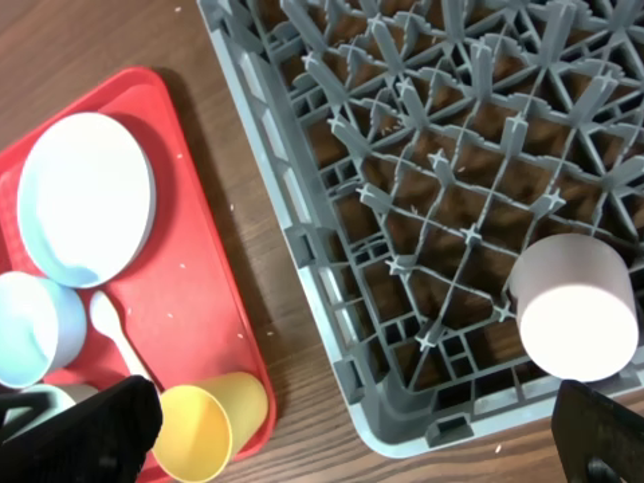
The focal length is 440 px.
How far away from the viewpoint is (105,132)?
0.484 metres

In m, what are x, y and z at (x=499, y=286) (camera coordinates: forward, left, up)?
(0.331, -0.139, -0.035)

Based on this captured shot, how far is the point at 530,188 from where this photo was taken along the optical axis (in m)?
0.324

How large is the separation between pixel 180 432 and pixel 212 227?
0.184 meters

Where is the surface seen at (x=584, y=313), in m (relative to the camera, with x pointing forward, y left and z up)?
(0.218, -0.137, -0.038)

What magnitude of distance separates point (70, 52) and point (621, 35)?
55.8 centimetres

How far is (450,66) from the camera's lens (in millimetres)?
345

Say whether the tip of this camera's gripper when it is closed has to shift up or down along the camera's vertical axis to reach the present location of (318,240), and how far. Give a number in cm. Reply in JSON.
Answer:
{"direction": "up", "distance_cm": 3.5}

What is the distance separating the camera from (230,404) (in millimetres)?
342

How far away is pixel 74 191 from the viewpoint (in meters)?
0.502

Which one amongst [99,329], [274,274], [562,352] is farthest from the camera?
[99,329]

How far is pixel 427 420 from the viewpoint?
0.929ft

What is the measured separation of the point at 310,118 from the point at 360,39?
79mm

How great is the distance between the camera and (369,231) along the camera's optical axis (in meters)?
0.378

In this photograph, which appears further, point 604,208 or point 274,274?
point 274,274

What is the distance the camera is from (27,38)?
0.546m

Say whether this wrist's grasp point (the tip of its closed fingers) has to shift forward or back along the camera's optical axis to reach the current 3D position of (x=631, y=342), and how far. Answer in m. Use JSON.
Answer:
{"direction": "forward", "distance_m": 0.117}

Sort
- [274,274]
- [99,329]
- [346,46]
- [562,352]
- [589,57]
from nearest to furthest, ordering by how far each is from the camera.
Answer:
[562,352] → [589,57] → [346,46] → [274,274] → [99,329]

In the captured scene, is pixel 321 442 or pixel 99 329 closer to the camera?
pixel 321 442

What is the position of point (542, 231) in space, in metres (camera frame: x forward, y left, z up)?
(0.320, -0.168, 0.008)

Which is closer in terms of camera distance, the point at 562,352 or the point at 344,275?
the point at 562,352

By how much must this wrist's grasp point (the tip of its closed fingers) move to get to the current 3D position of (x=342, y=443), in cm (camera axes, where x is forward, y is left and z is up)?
(29.1, -1.3, -14.5)

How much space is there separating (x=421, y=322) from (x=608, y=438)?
0.280 m

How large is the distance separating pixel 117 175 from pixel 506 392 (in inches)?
16.97

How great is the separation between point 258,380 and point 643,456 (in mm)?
371

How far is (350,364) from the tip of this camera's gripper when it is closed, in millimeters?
200

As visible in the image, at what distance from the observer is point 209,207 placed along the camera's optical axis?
443 millimetres
